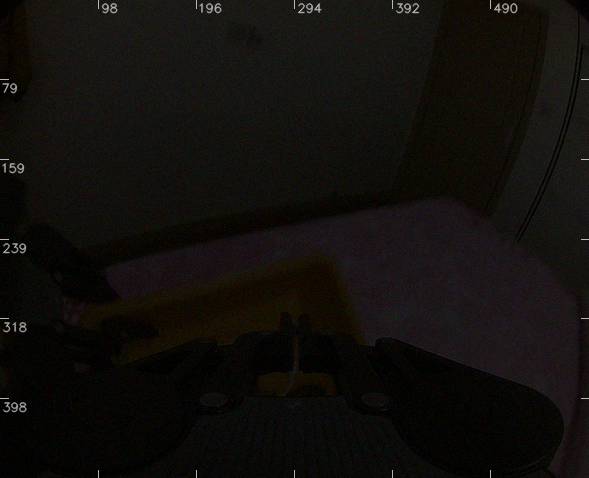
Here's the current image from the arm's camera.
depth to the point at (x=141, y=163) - 104.3 cm
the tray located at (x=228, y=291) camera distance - 23.8 cm
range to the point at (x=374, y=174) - 205.3 cm
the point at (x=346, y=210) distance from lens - 209.5 cm
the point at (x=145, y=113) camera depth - 91.9 cm
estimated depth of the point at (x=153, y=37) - 71.7 cm
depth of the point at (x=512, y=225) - 150.8 cm
